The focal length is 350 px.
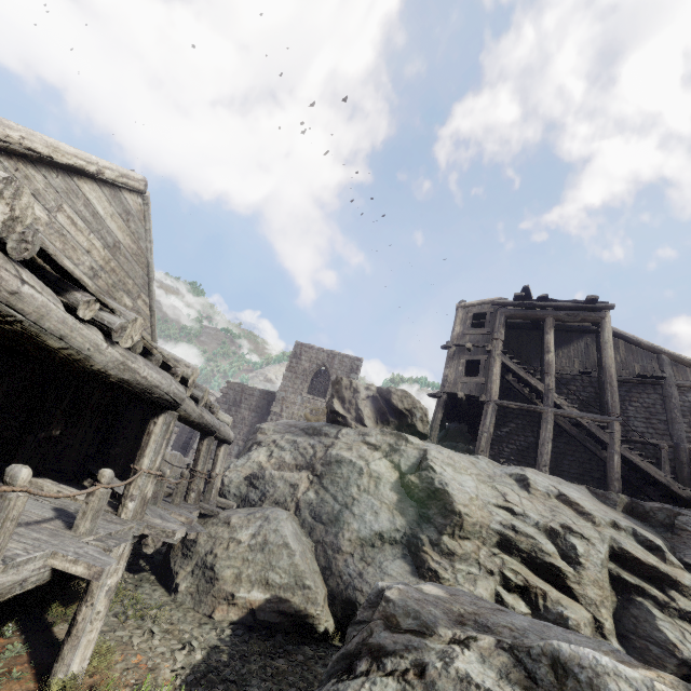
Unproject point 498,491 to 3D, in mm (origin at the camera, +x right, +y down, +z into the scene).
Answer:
(4529, 4337, 10242)

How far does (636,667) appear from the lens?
3105 mm

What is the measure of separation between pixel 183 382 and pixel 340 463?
22.1 ft

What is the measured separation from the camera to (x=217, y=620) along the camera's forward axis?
7.55 meters

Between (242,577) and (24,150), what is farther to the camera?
(242,577)

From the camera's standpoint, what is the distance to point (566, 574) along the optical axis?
27.2 feet

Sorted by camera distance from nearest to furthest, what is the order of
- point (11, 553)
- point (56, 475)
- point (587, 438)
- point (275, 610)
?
point (11, 553), point (56, 475), point (275, 610), point (587, 438)

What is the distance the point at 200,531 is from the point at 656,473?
15.6m

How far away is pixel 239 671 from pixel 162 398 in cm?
503

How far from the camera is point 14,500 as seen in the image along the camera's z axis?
302 cm

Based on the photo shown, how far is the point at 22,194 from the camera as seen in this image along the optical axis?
2533 millimetres

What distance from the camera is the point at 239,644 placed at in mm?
6910

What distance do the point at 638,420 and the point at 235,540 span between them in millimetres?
17401

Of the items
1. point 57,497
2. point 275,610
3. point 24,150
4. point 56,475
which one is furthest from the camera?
point 275,610

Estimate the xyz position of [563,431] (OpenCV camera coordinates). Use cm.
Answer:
(1032, 407, 1639)

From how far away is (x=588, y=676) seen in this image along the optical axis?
2.58m

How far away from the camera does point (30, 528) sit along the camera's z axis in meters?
3.88

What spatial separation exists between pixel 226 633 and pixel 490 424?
12.6 metres

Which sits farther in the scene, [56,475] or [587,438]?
[587,438]

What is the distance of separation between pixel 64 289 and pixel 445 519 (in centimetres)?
921

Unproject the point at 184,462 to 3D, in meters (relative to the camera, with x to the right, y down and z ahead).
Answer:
(-10.67, 7.74, 22.83)

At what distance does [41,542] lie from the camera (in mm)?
3645

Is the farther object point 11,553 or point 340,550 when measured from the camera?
point 340,550
